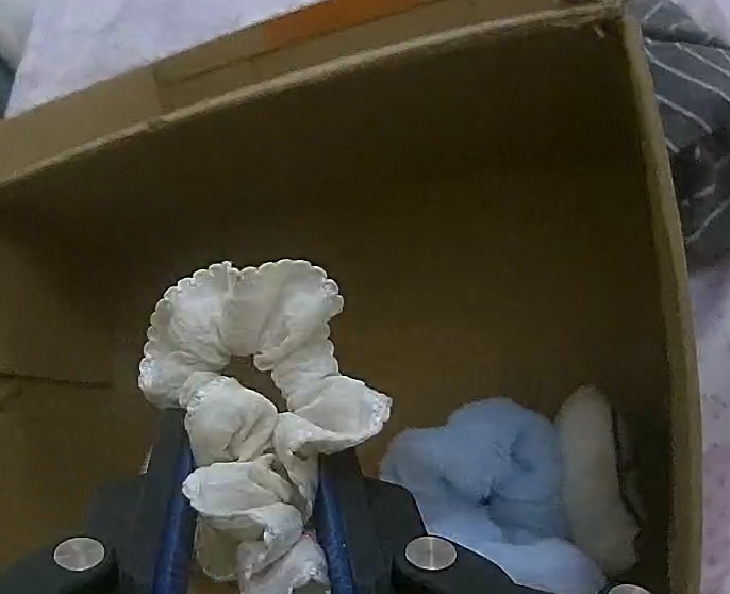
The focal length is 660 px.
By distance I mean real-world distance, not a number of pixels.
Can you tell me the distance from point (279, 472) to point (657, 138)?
116 mm

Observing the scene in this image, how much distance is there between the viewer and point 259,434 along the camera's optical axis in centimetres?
10.7

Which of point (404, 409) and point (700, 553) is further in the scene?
point (404, 409)

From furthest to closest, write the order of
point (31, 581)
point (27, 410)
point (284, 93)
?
point (27, 410) → point (284, 93) → point (31, 581)

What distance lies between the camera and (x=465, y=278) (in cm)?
26.3

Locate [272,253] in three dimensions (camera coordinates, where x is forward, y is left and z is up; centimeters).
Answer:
(30.1, 4.3, 2.0)

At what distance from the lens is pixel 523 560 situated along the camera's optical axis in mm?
181

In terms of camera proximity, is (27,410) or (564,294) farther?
(27,410)

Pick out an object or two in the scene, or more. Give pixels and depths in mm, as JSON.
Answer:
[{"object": "dark striped cloth", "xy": [711, 146], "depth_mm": 241}, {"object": "cream ruffled scrunchie", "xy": [259, 433], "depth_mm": 107}]

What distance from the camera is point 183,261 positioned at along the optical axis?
0.323m

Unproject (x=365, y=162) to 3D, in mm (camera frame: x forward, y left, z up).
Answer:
(247, -1, 51)

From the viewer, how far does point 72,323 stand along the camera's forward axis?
0.308 m

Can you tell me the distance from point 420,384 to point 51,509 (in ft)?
0.609

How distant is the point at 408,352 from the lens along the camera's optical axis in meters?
0.268

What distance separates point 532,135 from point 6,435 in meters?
0.257

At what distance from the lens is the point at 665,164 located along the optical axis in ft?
0.470

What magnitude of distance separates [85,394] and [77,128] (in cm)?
14.7

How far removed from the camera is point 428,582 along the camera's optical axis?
0.076 m
